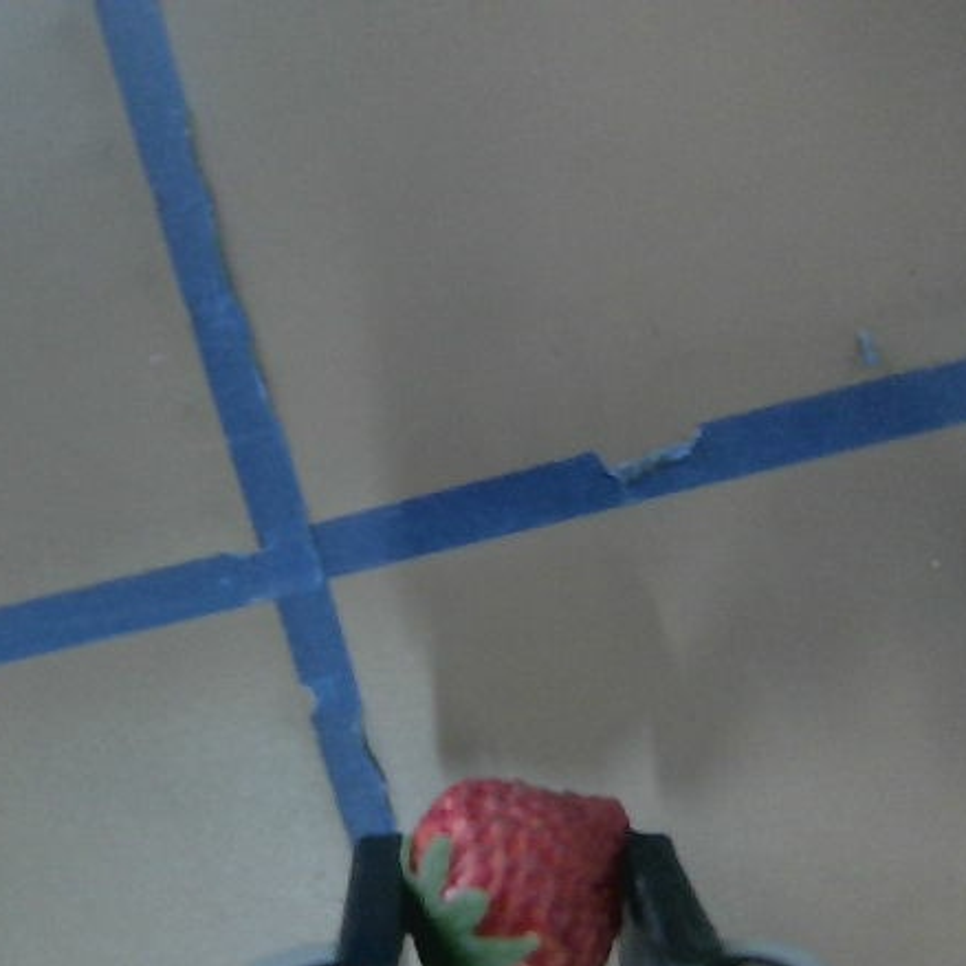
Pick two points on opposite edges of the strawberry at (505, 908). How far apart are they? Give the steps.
True span ≈ 2.7 cm
Edge pixels: (416, 900), (620, 919)
Apparent span = √((620 − 416)² + (919 − 900)²) = 205 px
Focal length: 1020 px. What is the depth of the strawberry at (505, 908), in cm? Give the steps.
Distance = focal length × true span / apparent span = 1020 × 2.7 / 205 = 13.4 cm
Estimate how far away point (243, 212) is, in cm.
16.4
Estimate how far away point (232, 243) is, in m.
0.165
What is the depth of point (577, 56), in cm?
15.3
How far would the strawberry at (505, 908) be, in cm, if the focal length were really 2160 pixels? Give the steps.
Distance = focal length × true span / apparent span = 2160 × 2.7 / 205 = 28.4 cm
